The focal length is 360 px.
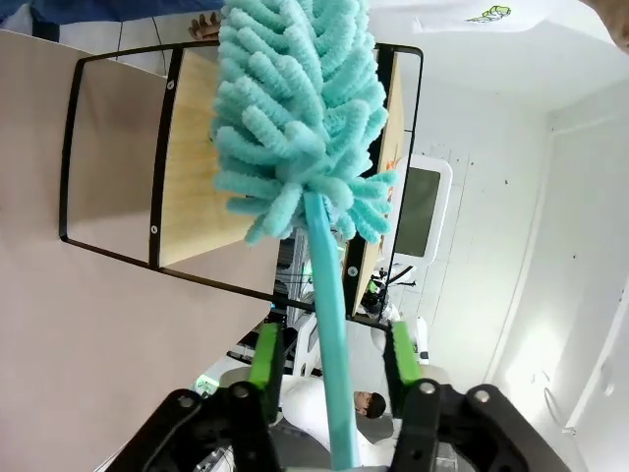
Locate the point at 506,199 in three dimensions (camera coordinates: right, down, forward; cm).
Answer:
(190.8, -42.3, 320.1)

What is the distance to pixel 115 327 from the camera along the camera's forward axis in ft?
1.508

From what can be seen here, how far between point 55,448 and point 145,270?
1.031 ft

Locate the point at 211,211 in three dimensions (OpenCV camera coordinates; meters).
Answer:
(-0.114, -0.032, 0.378)

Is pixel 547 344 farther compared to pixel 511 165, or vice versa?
pixel 511 165

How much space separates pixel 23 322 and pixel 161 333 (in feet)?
0.984

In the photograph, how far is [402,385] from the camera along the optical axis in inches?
4.12

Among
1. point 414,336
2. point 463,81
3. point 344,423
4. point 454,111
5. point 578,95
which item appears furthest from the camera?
point 454,111

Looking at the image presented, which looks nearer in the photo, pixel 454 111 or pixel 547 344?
pixel 547 344

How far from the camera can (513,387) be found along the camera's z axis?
2791 millimetres

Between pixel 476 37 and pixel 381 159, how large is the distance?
2.513 metres

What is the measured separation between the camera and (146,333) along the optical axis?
0.539 m

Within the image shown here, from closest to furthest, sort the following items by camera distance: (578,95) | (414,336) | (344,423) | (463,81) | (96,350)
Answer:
(344,423)
(96,350)
(414,336)
(578,95)
(463,81)

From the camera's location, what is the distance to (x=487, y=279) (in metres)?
3.386

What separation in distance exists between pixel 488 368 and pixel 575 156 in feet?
7.867

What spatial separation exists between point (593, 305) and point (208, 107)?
8.275ft

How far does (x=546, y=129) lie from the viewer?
2.930 m

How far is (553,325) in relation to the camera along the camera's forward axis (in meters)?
2.367

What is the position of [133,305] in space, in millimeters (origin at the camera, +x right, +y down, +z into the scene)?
(-282, 99, 496)

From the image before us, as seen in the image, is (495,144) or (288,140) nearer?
(288,140)

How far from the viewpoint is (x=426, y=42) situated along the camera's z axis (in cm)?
241.3

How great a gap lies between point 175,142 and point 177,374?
527mm

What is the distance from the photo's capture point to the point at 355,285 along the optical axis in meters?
0.263
